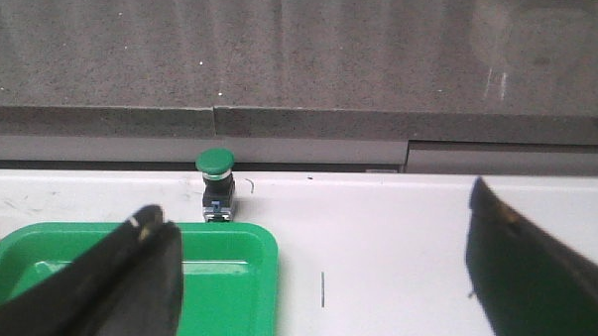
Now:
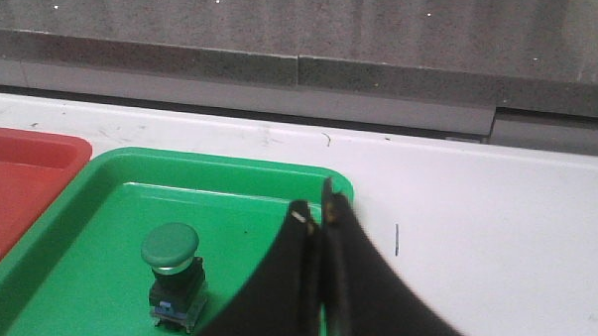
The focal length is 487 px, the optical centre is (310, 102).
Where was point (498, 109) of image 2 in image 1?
[410, 141]
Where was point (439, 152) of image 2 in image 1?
[360, 187]
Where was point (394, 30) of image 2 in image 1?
[308, 68]
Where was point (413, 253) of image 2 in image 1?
[338, 302]
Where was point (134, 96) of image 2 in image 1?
[41, 158]
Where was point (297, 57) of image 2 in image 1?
[212, 109]
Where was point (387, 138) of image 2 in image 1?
[309, 177]
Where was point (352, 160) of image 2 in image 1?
[276, 206]
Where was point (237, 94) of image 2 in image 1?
[154, 147]
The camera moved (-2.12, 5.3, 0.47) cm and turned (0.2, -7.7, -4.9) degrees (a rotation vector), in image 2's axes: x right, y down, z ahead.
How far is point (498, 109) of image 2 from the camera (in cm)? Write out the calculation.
In image 1: (410, 141)
Lens distortion: small
Corrected for the turn = (410, 141) rotated by (-0.2, 7.7, 4.9) degrees = (477, 156)
Parallax in y = 156 - 109 = 47 px
Pixels from centre = 156 - 102 = 54 px
Depth = (focal length * move down - pixels from centre * move ahead) / parallax = (487 * 5.3 - 54 * 0.47) / 47 = (2581.1 - 25.38) / 47 = 2555.72 / 47 = 54.4 cm
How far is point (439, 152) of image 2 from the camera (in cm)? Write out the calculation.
In image 1: (360, 187)
Lens distortion: small
Corrected for the turn = (360, 187) rotated by (-0.2, 7.7, 4.9) degrees = (420, 198)
Parallax in y = 198 - 152 = 46 px
Pixels from centre = 198 - 102 = 96 px
Depth = (focal length * move down - pixels from centre * move ahead) / parallax = (487 * 5.3 - 96 * 0.47) / 46 = (2581.1 - 45.12) / 46 = 2535.98 / 46 = 55.1 cm
